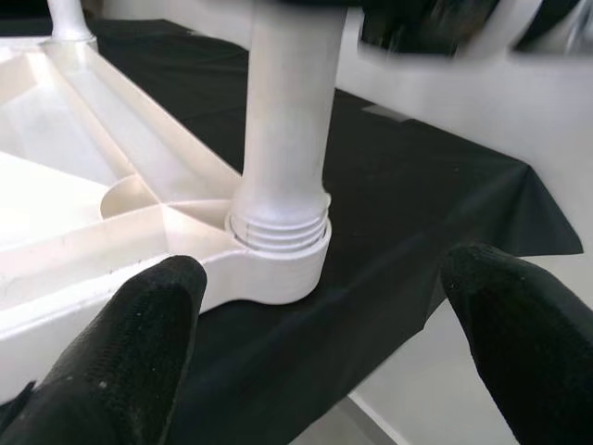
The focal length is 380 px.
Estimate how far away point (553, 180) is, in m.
0.427
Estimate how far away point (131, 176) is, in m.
0.228
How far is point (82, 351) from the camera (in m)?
0.061
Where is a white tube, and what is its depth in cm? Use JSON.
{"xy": [279, 213], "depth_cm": 18.6}
